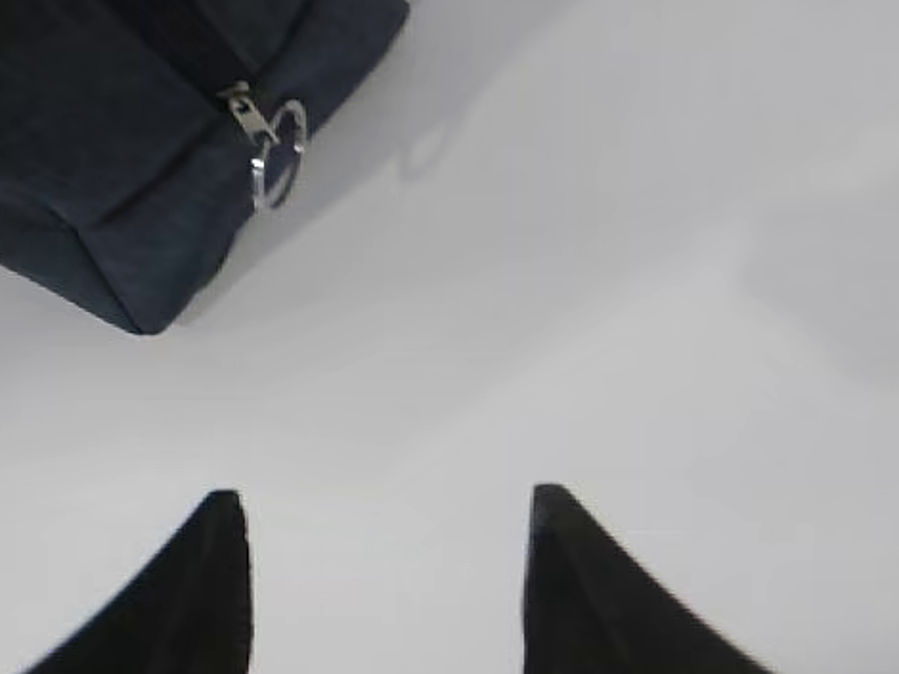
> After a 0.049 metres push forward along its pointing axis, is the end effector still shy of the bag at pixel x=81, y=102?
Yes
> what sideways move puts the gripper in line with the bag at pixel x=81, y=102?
Left: 2.3 inches
